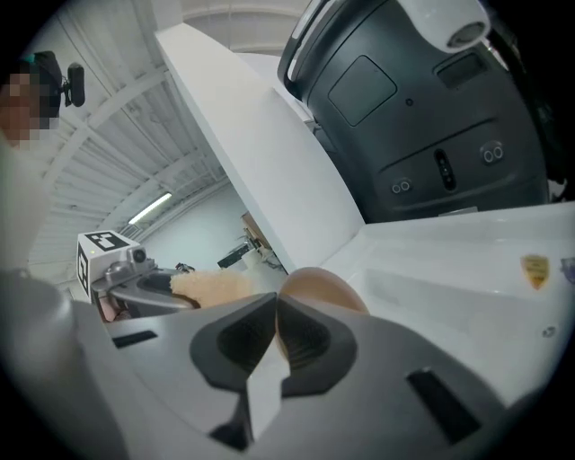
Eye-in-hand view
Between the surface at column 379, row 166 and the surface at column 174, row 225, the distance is 458 centimeters.
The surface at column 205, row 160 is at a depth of 248 centimeters.
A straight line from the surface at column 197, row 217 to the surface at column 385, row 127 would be 425 centimeters long.
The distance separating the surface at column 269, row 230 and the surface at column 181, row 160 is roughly 312 centimeters.
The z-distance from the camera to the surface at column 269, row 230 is 31 centimeters.
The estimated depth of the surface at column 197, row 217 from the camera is 356 centimeters.
